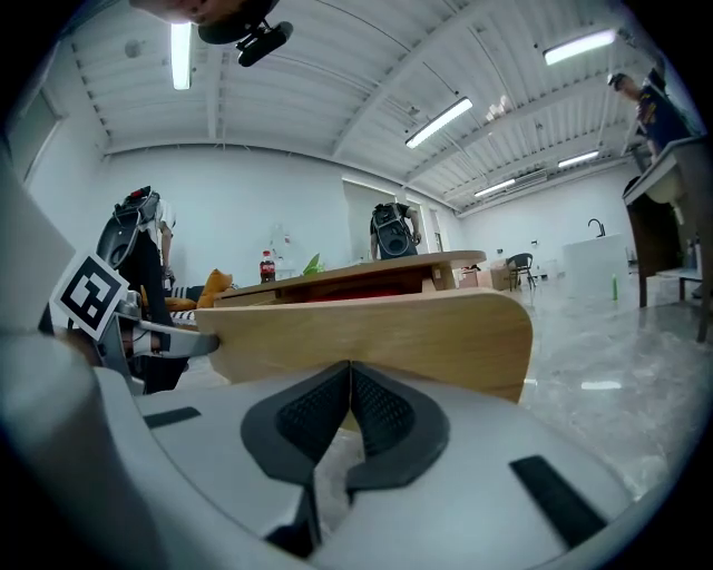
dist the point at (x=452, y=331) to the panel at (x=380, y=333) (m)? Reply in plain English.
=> The real-world distance between the point at (x=452, y=331) and the panel at (x=380, y=333) is approximately 0.04 metres.
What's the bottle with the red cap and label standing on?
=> The wooden table
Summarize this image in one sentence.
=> A fisheye view from a gripper with black textured fingers, facing a wooden board and table in a bright white room with a few people around.
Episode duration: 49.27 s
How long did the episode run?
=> The episode ran for 49.27 s.
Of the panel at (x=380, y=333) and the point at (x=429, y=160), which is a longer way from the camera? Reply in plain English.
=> In terms of distance to the camera, between the panel at (x=380, y=333) and the point at (x=429, y=160) the larger belongs to the point at (x=429, y=160).
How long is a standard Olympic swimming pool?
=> An Olympic swimming pool is 50 metres long.
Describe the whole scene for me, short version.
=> It's a large white room with a shiny floor, a corrugated ceiling and strip lights, seen through a fisheye lens just behind a gripper. A light wooden board and a wooden table fill the middle, and another gripper-like device with a square black-and-white marker is on the left. A couple of people wearing dark backpack-like gear are farther back, and someone in a cap is at the right.
